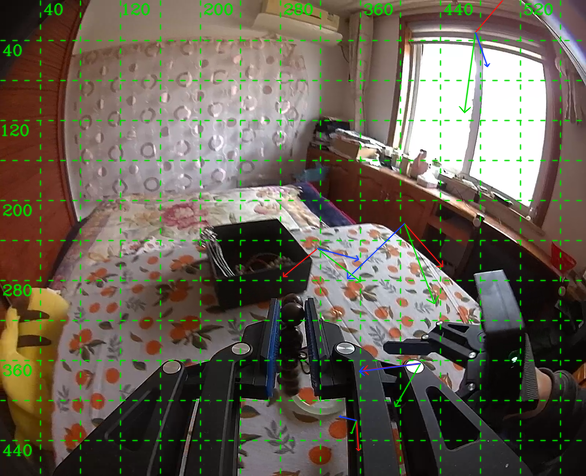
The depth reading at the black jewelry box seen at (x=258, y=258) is 0.37 meters.
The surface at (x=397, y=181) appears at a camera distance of 1.39 meters.
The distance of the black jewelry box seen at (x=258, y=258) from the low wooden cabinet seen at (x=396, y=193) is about 1.37 meters.
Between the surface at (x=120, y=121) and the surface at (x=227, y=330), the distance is 2.11 meters.
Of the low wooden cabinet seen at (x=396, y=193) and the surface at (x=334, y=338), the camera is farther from the low wooden cabinet seen at (x=396, y=193).
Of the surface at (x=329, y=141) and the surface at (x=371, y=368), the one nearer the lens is the surface at (x=371, y=368).
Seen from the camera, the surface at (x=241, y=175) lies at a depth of 2.13 meters.
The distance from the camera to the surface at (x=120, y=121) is 1.28 meters.
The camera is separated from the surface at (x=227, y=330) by 0.25 meters.
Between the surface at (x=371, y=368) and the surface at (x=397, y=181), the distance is 1.59 meters.
